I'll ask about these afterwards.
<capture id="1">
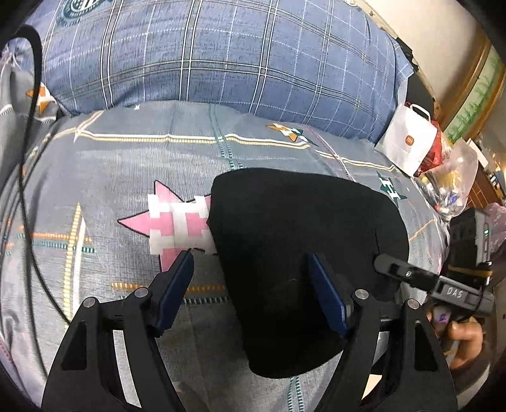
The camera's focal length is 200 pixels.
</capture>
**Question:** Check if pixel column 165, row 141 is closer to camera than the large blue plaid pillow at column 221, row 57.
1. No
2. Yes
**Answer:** 2.

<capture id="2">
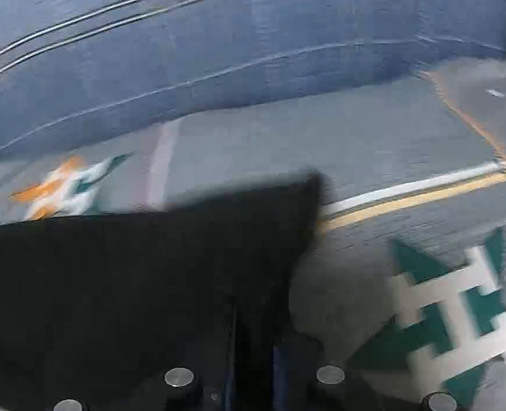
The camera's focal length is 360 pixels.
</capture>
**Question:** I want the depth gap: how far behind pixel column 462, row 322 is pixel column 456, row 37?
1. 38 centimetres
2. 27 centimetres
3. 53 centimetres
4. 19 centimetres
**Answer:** 4.

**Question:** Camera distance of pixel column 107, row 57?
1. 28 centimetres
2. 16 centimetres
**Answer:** 1.

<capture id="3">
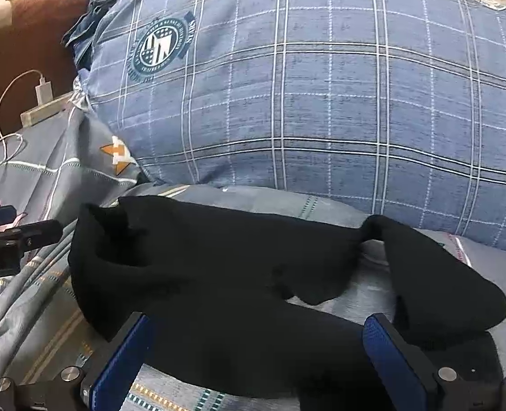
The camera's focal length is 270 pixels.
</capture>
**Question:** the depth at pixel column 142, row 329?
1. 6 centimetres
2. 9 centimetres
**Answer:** 2.

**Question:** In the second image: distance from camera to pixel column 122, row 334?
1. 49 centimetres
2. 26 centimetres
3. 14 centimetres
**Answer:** 3.

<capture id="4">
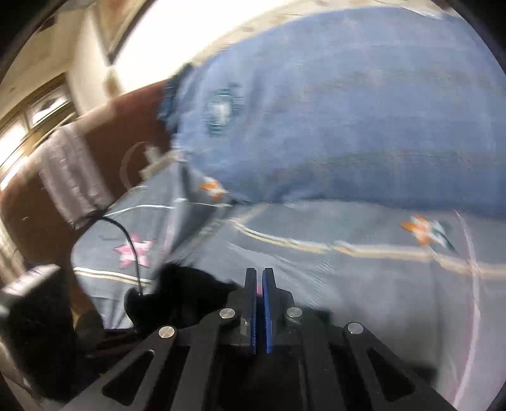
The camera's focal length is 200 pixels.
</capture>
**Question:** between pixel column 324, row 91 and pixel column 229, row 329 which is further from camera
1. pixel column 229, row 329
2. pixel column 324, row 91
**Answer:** 2.

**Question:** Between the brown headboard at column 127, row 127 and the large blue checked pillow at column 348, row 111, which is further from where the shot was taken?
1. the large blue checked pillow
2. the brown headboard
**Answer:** 2.

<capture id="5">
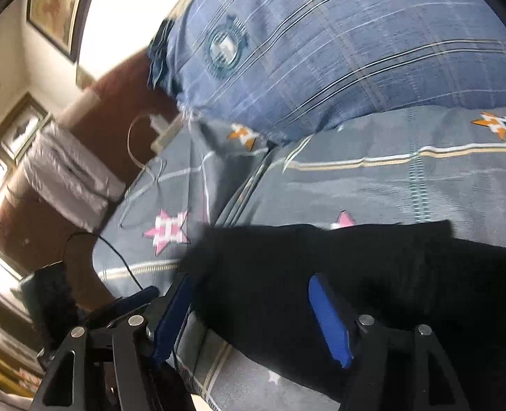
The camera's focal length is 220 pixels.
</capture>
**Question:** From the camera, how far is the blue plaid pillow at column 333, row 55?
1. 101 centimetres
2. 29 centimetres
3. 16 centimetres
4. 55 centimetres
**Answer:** 2.

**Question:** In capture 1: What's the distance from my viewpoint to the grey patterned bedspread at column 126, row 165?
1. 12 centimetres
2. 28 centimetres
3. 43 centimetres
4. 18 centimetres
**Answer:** 4.

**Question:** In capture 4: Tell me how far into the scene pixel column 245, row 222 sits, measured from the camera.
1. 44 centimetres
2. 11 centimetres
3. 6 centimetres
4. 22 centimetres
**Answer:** 1.

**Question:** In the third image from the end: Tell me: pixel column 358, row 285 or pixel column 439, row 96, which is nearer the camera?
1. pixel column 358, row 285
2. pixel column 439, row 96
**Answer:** 1.

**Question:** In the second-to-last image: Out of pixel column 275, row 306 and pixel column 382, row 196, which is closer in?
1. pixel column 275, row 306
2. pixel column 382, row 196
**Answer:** 1.

